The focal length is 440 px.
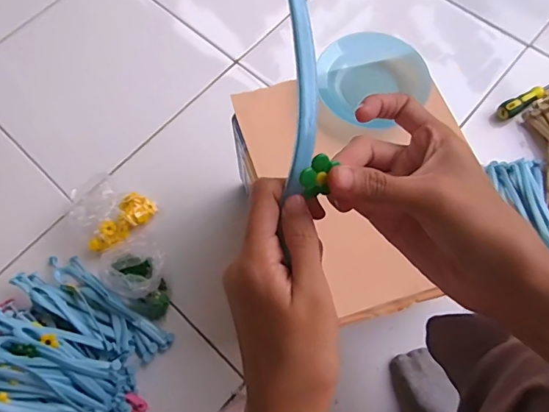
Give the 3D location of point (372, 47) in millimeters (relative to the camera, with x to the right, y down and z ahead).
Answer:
(114, -189, 513)

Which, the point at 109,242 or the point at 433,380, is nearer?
the point at 433,380

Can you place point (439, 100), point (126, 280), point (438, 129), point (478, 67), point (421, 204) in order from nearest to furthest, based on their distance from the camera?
point (421, 204), point (438, 129), point (439, 100), point (126, 280), point (478, 67)

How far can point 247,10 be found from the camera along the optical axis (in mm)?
1135

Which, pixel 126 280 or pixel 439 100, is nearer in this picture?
pixel 439 100

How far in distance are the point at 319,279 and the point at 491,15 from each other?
1.431 meters

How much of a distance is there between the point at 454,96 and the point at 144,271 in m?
0.762

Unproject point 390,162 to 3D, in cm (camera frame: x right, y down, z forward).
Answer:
(6.5, -2.6, 25.2)

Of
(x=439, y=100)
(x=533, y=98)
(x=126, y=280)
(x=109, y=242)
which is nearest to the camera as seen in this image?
(x=439, y=100)

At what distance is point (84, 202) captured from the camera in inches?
27.27

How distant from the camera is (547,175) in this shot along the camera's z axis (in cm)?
72.6

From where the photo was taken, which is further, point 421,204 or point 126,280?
point 126,280

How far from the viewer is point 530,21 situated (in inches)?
50.11

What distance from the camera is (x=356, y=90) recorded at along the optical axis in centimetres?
52.1

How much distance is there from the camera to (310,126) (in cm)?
22.5

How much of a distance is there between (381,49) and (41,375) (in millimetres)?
568

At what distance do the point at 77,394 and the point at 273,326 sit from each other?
1.505ft

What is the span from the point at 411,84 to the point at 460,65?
0.513m

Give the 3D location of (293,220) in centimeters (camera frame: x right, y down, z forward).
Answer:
(0.9, 0.6, 22.5)

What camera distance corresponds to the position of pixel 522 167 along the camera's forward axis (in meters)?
0.728

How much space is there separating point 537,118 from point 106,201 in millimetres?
717

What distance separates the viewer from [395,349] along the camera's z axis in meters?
0.661

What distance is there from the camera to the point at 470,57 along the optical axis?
3.033 ft
